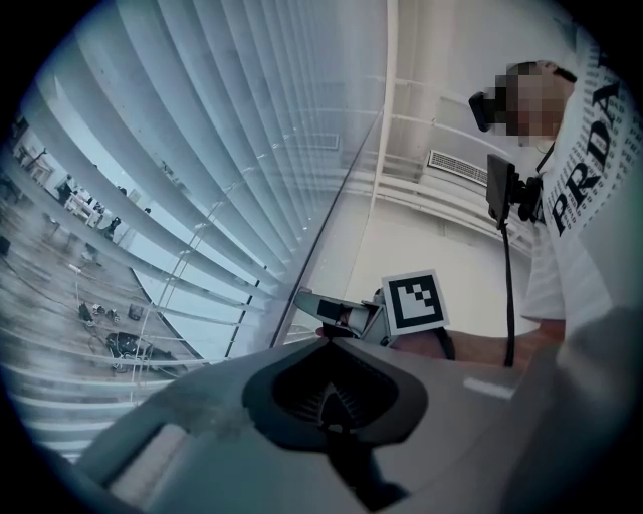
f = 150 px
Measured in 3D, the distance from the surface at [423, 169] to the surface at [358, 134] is 1.64 m.
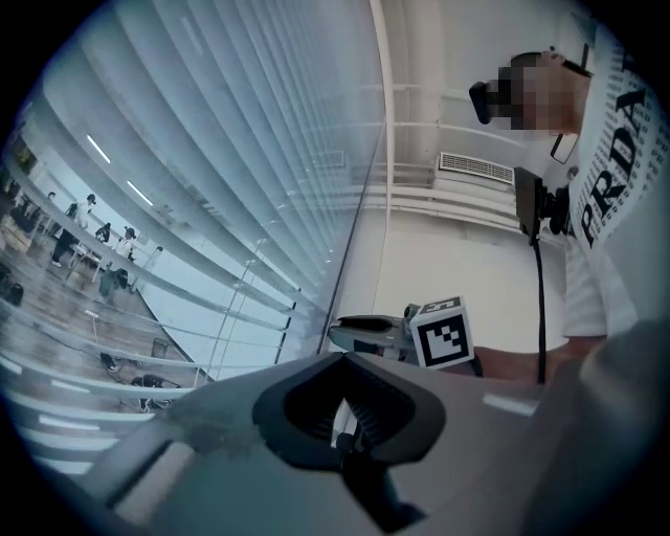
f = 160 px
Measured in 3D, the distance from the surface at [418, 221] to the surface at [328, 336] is 2.22 m.
